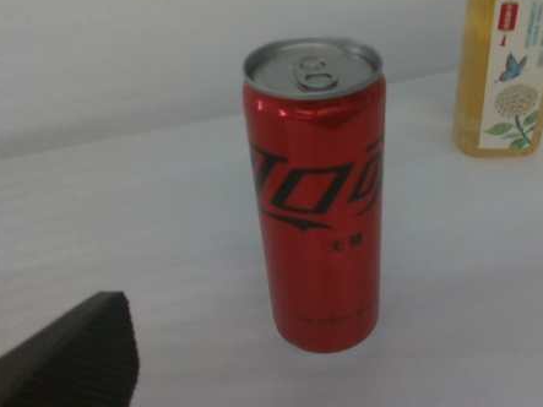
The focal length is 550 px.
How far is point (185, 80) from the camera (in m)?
0.514
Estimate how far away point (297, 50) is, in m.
0.230
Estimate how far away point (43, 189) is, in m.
0.410
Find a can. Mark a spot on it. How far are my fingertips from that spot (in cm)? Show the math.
Where the fingertips would meet: pixel (350, 322), depth ≈ 11.9 cm
Can: pixel (311, 211), depth ≈ 22.1 cm
Ahead = object depth − fingertip depth = 22.1 − 11.9 = 10.2 cm
Right of the fingertips ≈ -1.2 cm
Down from the fingertips ≈ -2.0 cm
Distance = √(ahead² + right² + down²) = √(10.2² + (-1.2)² + (-2.0)²) = 10.5 cm
